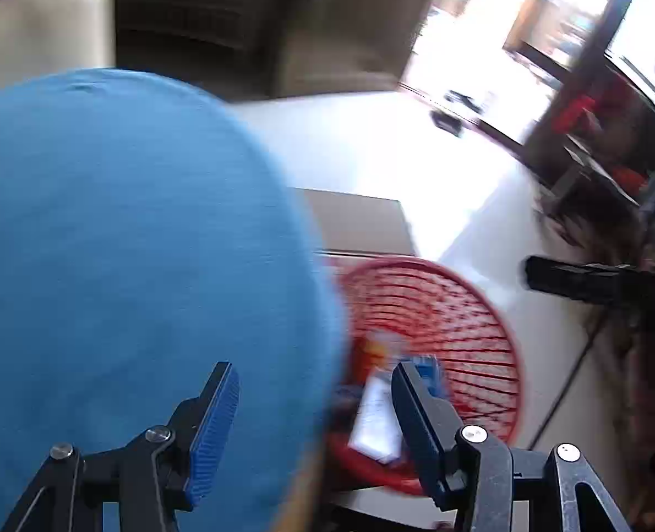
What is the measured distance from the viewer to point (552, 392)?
1.02 metres

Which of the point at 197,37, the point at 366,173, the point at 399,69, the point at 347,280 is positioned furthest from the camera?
the point at 399,69

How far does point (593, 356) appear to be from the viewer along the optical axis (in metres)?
1.20

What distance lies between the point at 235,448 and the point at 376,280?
9.26 inches

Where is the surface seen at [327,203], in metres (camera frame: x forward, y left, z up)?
(0.571, 0.000, 0.106)

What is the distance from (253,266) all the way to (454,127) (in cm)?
205.6

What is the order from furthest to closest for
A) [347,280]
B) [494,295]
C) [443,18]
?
[443,18], [494,295], [347,280]

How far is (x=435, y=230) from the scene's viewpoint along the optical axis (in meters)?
1.32

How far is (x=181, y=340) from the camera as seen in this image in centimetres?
21.0

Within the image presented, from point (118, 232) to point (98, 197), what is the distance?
0.06 metres

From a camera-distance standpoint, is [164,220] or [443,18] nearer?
[164,220]

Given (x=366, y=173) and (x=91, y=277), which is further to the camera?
(x=366, y=173)

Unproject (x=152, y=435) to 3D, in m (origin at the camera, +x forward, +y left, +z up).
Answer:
(0.068, 0.043, -0.042)

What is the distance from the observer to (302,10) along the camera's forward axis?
1.22 meters

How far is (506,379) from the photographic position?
31.4 centimetres

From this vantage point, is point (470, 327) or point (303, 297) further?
point (470, 327)

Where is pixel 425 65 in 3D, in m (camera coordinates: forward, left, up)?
(2.558, -0.888, 1.804)

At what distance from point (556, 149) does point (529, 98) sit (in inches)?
17.93

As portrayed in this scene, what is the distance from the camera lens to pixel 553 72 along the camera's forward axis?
166.7 centimetres

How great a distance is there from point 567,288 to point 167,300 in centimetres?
27.1

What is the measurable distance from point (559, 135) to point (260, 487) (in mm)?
2552

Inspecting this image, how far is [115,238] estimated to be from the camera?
0.24 metres

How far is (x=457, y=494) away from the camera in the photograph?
0.200 feet
